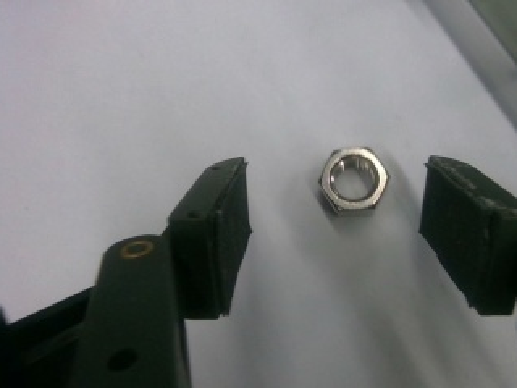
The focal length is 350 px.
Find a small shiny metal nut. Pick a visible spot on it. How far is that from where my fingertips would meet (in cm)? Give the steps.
Where the fingertips would meet: at (339, 214), depth ≈ 11.2 cm
Small shiny metal nut: at (356, 157), depth ≈ 11.7 cm
Forward = object depth - fingertip depth = 11.7 - 11.2 = 0.5 cm
Right of the fingertips ≈ 0.6 cm
Down from the fingertips ≈ -1.9 cm
Distance = √(forward² + right² + down²) = √(0.5² + 0.6² + (-1.9)²) = 2.1 cm
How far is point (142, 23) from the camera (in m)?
0.146
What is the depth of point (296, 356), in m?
0.115
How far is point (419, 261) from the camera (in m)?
0.116
